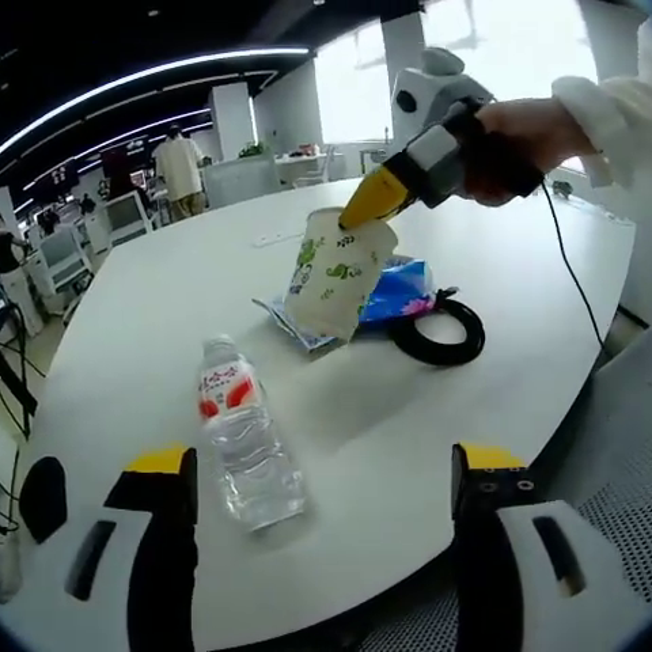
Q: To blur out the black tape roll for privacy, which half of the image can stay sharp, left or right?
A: left
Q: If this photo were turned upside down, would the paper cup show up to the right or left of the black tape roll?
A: right
